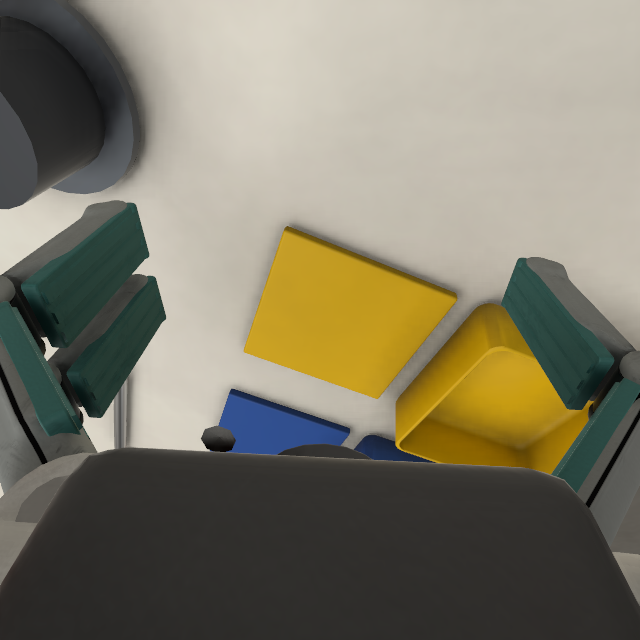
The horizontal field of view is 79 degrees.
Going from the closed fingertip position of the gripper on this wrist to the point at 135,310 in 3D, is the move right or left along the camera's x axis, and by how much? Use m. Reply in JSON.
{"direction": "left", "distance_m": 0.061}

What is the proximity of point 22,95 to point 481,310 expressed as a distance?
25.8 cm

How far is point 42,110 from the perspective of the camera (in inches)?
6.50

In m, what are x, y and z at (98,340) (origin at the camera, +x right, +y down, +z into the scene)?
(-0.061, 0.006, 0.108)

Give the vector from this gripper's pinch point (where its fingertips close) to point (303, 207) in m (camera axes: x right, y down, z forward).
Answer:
(-0.013, -0.051, 0.101)

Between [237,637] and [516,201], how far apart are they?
0.238 metres

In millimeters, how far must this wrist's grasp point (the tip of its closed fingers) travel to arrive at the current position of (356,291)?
128

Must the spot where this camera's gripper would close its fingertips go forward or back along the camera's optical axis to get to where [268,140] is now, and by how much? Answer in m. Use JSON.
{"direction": "forward", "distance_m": 0.078}

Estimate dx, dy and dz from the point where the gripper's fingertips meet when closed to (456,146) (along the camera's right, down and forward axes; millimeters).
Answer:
(66, -73, 67)

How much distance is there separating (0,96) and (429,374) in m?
0.277

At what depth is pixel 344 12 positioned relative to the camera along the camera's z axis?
0.558 feet

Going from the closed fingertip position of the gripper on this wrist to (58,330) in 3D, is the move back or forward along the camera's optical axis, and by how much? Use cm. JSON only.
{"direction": "back", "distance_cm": 4.2}

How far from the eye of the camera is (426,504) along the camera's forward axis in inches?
0.83

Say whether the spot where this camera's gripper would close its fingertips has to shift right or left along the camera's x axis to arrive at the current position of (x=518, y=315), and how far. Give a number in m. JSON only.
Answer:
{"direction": "right", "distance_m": 0.059}

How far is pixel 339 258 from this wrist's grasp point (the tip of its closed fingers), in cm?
11.4

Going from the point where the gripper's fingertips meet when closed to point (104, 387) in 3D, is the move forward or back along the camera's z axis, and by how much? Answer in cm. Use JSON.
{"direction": "back", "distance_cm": 2.4}

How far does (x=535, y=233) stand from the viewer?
0.730 ft

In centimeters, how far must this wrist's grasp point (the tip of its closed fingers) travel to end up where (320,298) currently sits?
13.4

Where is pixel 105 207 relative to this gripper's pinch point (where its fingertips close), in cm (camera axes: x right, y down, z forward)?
(-6.5, -1.6, -2.0)

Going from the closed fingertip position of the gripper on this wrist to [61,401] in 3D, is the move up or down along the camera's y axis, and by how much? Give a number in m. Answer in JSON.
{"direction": "down", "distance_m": 0.028}
